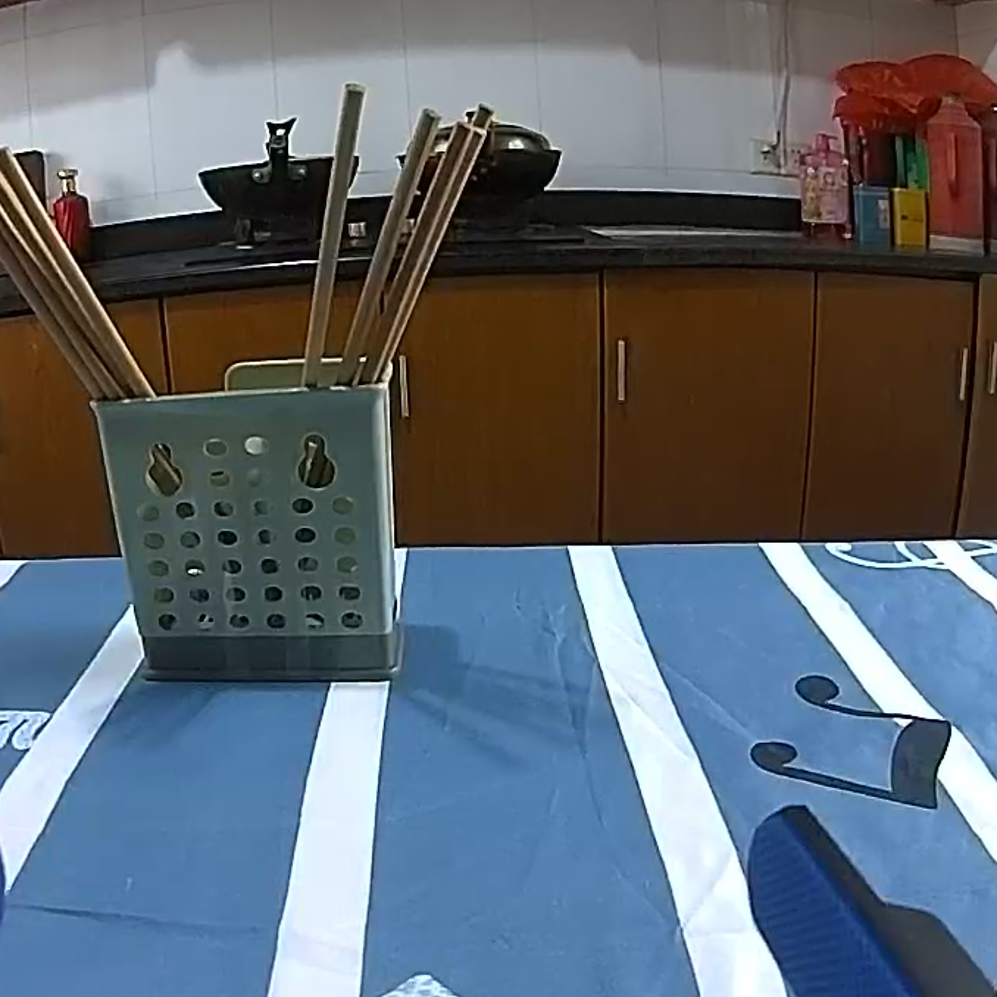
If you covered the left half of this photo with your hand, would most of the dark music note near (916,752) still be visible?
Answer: Yes.
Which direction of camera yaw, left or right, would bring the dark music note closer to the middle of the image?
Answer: Right.
